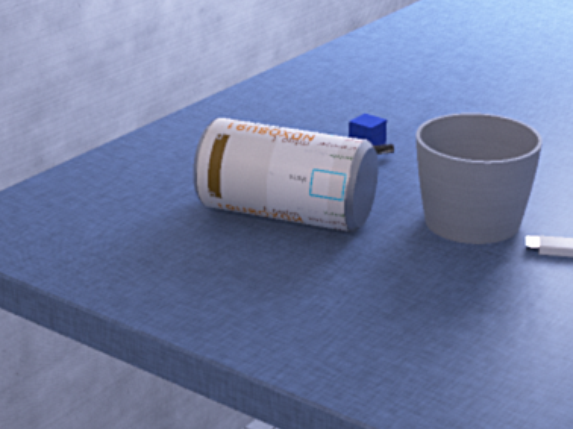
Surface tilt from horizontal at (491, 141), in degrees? 83 degrees.
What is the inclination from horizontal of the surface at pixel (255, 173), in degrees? 69 degrees.
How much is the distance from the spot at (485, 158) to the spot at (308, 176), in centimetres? 15 centimeters.
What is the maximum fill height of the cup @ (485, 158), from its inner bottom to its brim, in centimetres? 6 centimeters.
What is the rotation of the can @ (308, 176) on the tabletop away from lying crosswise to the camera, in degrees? 21 degrees.
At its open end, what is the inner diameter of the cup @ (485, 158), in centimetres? 8 centimeters.
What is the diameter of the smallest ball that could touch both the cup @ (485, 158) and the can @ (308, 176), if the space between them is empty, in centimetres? 3 centimeters.
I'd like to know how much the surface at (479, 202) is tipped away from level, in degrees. 81 degrees.
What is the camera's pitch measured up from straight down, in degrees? 64 degrees.
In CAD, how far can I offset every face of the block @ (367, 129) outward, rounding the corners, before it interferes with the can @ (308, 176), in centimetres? 10 centimeters.
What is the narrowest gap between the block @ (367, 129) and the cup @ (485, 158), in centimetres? 10 centimeters.
